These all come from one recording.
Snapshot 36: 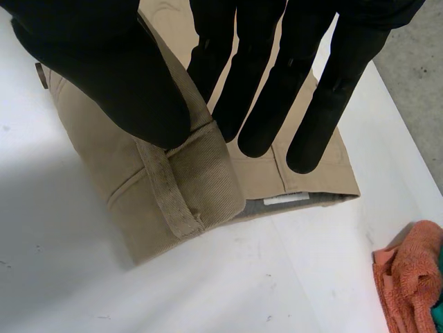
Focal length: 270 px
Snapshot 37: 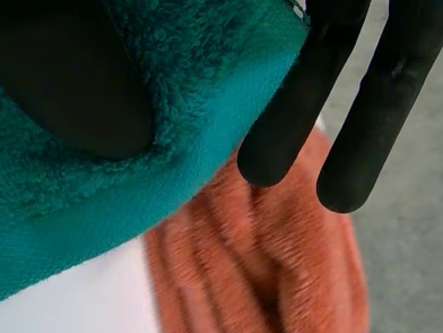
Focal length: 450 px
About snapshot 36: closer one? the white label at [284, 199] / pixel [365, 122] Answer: white label at [284, 199]
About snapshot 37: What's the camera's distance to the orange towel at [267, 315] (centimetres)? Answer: 19.0
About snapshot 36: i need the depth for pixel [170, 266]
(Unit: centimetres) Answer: 19.5
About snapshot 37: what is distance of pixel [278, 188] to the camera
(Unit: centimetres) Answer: 19.5
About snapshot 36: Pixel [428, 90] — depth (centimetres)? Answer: 58.6
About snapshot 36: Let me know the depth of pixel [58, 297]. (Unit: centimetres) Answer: 15.2
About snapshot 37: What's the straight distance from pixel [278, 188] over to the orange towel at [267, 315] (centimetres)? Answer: 5.5
